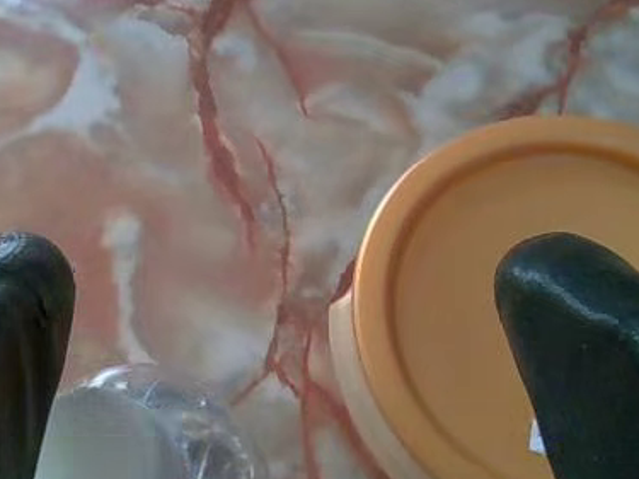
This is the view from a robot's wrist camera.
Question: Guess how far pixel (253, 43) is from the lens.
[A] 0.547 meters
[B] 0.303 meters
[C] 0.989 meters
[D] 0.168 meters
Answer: [B]

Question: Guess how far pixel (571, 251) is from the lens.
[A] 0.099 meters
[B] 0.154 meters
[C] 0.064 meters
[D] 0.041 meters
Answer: [A]

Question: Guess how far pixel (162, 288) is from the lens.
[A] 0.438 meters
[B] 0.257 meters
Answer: [B]

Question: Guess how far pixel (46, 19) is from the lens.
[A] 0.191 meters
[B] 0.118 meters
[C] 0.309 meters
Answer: [C]

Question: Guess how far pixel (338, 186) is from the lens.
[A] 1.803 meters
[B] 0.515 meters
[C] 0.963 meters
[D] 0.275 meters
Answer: [D]

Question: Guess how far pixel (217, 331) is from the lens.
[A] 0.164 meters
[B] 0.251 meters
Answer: [B]

